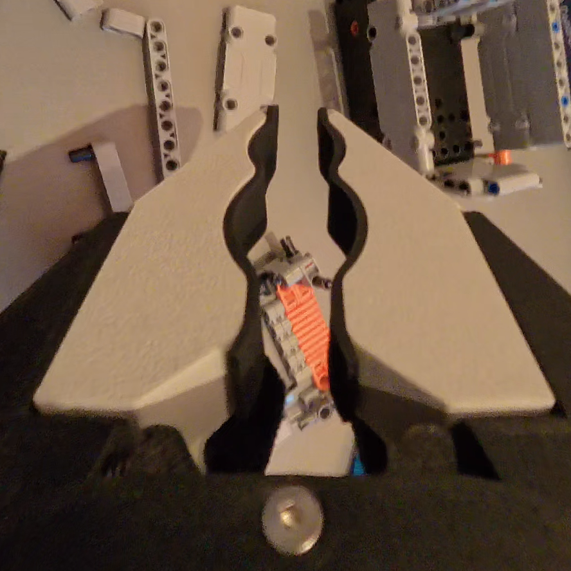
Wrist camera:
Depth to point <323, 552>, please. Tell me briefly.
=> Point <323, 552> appears at a camera distance of 5.5 cm.
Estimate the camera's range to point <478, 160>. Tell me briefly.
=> In this image, the depth of point <478, 160> is roughly 23.2 cm.
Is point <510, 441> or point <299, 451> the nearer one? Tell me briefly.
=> Looking at point <510, 441> and point <299, 451>, what sits nearer the lens is point <510, 441>.
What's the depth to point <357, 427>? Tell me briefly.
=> Point <357, 427> is at a depth of 26.6 cm.
